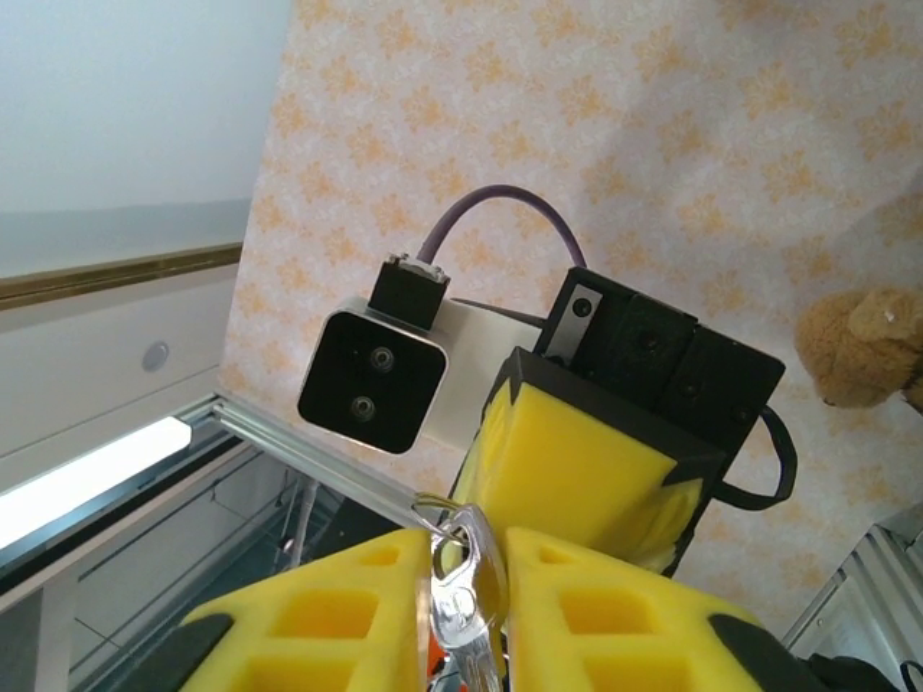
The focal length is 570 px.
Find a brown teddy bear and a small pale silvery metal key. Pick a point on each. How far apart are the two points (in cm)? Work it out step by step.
Brown teddy bear: at (857, 338), depth ≈ 51.4 cm
Small pale silvery metal key: at (463, 616), depth ≈ 9.3 cm
Difference across the image ≈ 36.3 cm
Depth difference = 51.4 - 9.3 = 42.1 cm
Straight-line distance = √(difference across the image² + depth difference²) = √(36.3² + 42.1²) = 55.6 cm
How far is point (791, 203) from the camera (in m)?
0.614
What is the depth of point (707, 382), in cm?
15.2
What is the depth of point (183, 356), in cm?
258.9
